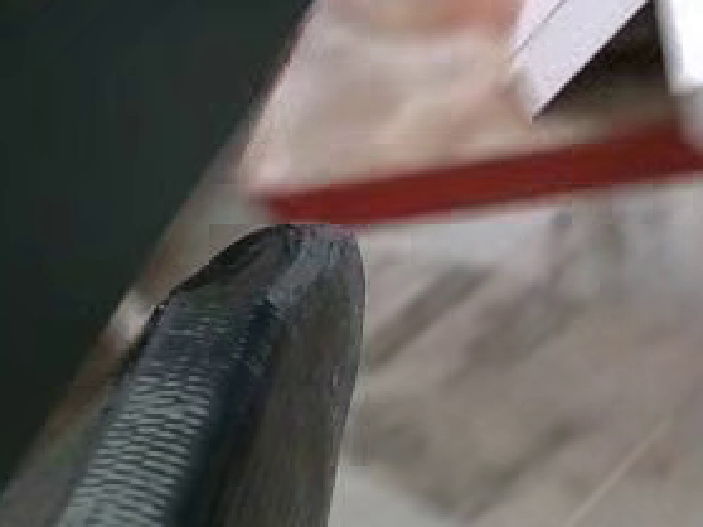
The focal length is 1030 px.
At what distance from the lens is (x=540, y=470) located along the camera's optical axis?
1092 mm

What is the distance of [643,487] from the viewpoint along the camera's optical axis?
1.015 meters

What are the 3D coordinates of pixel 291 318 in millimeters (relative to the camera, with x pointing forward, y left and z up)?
(78, 4, -4)

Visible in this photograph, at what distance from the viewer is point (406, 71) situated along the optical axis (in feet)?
1.055

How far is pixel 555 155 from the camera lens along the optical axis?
0.258 meters

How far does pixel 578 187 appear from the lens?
26.2cm

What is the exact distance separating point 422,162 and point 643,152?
0.062 metres

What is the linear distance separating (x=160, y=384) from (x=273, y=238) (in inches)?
1.14

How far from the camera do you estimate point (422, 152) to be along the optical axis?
28.4cm

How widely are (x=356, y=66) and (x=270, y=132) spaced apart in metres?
0.036

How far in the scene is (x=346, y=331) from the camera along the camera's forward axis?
0.333 ft

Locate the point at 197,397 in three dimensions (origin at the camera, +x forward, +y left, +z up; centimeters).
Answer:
(6.8, 0.9, -0.8)

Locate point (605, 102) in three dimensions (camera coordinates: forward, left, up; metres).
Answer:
(0.257, -0.065, 0.041)

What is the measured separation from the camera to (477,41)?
31.4 centimetres

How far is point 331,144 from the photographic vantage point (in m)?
0.309
